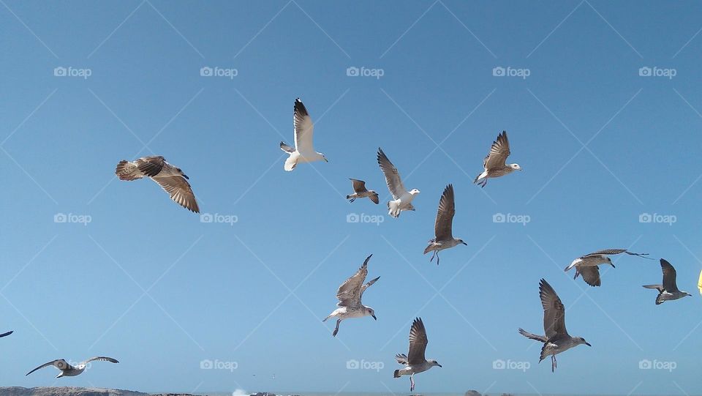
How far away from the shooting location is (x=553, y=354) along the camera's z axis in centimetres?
1572

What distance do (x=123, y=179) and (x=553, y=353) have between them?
12.5 m

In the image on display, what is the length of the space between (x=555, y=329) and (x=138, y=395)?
45382 mm

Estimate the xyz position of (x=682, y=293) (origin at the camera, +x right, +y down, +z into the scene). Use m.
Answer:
(11.45, 3.28, 19.30)

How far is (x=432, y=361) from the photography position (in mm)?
17516

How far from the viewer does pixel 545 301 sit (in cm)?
1537

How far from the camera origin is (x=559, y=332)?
15672 millimetres

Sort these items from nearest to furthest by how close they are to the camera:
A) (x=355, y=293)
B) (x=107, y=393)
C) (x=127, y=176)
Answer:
1. (x=127, y=176)
2. (x=355, y=293)
3. (x=107, y=393)

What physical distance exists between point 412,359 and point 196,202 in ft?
26.9

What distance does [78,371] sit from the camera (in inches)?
597

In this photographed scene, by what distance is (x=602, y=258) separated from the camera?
16219 millimetres

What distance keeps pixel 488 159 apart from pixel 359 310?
20.5 ft

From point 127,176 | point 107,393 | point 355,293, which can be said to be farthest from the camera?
point 107,393

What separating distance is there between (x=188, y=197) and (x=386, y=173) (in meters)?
6.70

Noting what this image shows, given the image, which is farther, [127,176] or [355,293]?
[355,293]

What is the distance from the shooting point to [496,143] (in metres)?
17.6

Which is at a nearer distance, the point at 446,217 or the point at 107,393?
the point at 446,217

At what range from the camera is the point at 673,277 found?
19.4 m

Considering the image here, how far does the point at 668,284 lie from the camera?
19.4 metres

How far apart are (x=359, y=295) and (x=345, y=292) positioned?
436 mm

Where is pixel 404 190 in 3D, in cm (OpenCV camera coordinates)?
(184, -25, 1936)

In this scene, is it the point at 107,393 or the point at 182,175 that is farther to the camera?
the point at 107,393

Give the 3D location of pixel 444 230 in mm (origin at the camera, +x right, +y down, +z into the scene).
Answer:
(3143, 1076, 18703)
